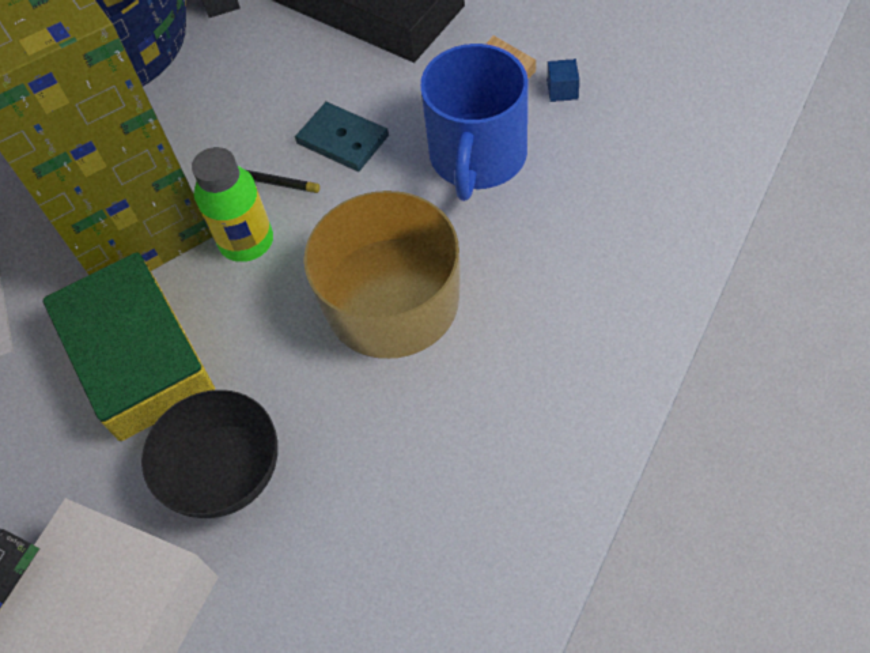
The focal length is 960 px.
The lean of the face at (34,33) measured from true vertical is 90°.
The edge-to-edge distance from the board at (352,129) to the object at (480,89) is 1.4 inches.
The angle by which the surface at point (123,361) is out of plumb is 90°.
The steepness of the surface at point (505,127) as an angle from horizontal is 90°.
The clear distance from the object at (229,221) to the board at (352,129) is 2.9 inches.
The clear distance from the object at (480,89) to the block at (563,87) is 1.5 inches.
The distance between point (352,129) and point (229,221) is 5.8 inches.
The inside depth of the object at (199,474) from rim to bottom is 1.2 inches.
